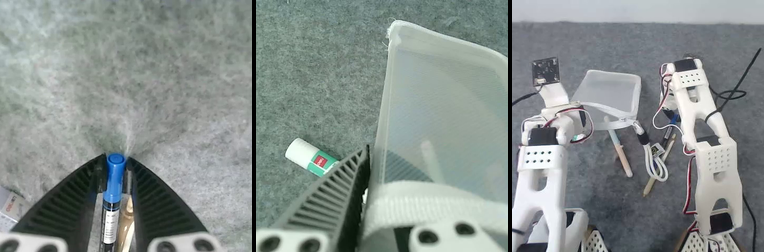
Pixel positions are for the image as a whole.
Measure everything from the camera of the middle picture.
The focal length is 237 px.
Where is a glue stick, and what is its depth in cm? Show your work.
Pixel: (308, 155)
Opposite edges: (305, 168), (317, 147)
Size in pixels = sqrt((317 - 305)^2 + (168 - 147)^2) = 24 px
Physical size ≈ 1.9 cm
Distance from the camera = focal length * physical size / size in pixels = 237 * 1.9 / 24 = 18.8 cm
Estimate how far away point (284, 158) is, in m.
0.208
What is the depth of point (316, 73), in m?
0.228
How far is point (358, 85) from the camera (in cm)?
23.1
